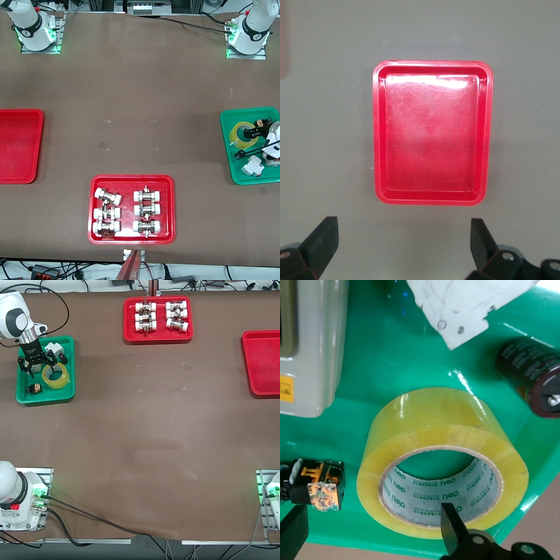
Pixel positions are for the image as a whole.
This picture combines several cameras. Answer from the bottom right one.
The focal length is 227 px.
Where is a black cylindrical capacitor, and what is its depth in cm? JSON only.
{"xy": [540, 379], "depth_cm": 10.4}
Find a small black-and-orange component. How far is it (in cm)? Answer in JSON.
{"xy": [303, 485], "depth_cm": 18.4}
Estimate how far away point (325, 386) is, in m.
0.117
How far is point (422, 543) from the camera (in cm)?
23.6
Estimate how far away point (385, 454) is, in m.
0.135
